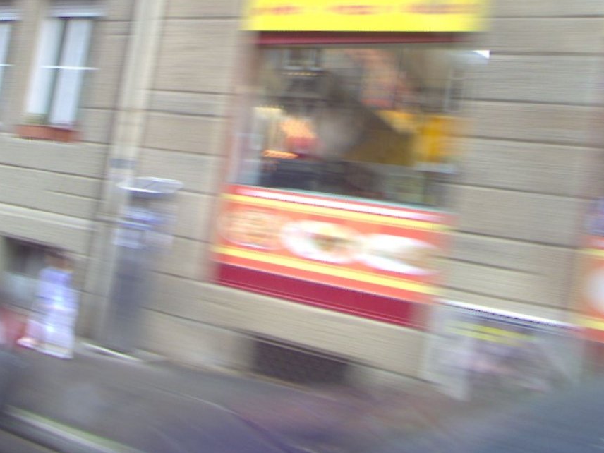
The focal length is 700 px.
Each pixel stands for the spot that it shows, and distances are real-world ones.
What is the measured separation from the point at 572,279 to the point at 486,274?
61 cm

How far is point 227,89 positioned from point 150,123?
0.97 m

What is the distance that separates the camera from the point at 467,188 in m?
6.07

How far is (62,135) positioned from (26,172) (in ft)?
2.29

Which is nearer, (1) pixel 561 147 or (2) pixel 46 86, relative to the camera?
(1) pixel 561 147

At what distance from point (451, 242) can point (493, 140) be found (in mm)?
884

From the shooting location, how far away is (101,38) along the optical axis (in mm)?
7822

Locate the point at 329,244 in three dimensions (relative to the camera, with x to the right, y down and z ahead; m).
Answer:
(0.24, 0.16, 6.74)

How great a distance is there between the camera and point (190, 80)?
7.22 meters

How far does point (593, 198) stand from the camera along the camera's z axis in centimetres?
575

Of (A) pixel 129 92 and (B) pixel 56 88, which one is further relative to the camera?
(B) pixel 56 88

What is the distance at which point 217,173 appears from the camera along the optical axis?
23.0ft

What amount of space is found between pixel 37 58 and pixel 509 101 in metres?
5.57

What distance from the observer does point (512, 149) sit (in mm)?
6004

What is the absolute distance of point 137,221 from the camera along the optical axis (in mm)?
6793

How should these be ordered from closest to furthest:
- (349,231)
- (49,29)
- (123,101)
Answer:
(349,231), (123,101), (49,29)

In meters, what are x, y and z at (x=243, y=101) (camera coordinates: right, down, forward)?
(-0.62, -1.25, 7.21)

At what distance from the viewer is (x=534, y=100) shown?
596cm

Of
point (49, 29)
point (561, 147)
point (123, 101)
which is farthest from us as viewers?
point (49, 29)

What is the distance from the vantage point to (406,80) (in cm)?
1055

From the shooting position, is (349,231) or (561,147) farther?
(349,231)

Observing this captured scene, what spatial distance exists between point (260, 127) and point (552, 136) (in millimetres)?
3546

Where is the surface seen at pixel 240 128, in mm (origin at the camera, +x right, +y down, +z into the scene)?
(-653, -985, 7199)
